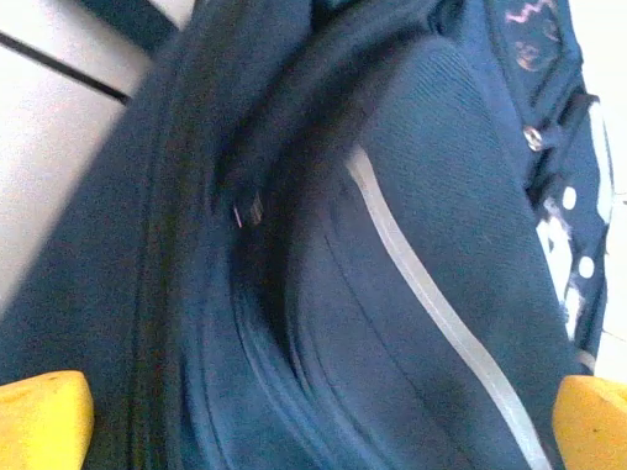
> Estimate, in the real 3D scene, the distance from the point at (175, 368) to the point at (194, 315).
1.2 cm
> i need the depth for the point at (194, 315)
11.0 cm
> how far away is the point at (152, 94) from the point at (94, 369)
6.9 cm
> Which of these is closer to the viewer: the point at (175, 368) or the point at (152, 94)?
the point at (175, 368)
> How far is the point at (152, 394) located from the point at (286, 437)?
3.9 cm
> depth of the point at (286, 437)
12.3 cm
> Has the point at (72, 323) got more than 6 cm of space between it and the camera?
yes
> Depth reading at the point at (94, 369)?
10.7 cm
